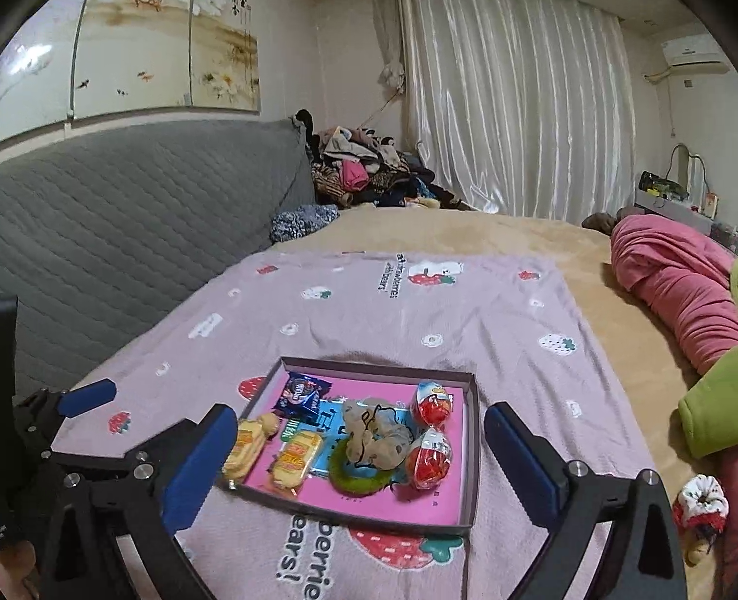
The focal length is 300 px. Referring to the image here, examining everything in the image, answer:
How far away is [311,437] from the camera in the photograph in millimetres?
328

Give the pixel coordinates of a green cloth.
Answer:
(718,407)

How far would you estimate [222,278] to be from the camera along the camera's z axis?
80.8 centimetres

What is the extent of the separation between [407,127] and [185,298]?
2259 mm

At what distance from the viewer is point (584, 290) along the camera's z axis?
649 millimetres

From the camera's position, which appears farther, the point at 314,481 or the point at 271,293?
the point at 271,293

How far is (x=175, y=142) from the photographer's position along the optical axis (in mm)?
755

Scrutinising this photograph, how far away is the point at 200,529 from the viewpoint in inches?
8.86

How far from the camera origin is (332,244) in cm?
107.7

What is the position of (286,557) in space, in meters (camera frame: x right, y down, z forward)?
(-0.083, 0.260, 0.213)

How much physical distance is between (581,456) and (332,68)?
3009 millimetres

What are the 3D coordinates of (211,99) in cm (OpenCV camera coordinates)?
(-74.0, -98.2, 105.5)

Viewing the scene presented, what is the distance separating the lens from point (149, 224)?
0.672 metres

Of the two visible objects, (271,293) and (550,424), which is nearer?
(550,424)

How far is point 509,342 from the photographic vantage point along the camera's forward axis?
48.1 cm

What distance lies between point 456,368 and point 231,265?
0.887m

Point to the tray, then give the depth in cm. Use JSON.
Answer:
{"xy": [470, 447], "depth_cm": 31.7}

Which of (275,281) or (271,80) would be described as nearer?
(275,281)

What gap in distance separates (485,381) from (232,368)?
422 mm
